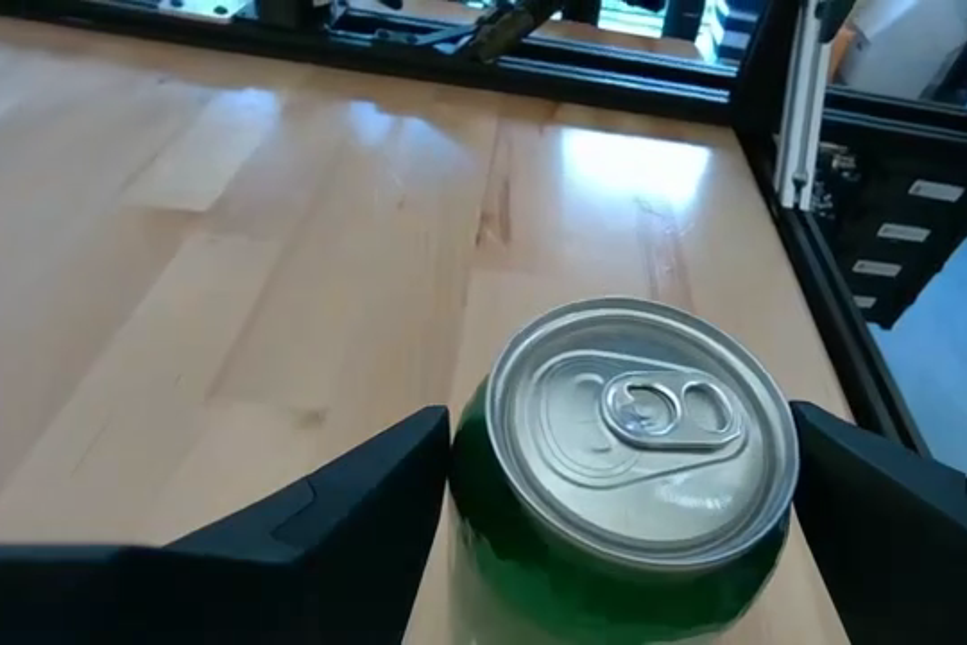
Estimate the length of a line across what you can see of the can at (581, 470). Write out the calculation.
Real span ≈ 5.7 cm
Endpoints: (451, 472), (797, 468)
Apparent span = √((797 - 451)² + (472 - 468)²) = 346 px
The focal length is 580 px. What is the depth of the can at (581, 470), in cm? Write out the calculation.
Depth = focal length · real span / apparent span = 580 · 5.7 / 346 = 9.6 cm
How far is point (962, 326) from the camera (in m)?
1.78
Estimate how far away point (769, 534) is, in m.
0.09
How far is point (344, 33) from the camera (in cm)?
43.1
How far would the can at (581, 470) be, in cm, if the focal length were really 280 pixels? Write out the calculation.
Depth = focal length · real span / apparent span = 280 · 5.7 / 346 = 4.6 cm
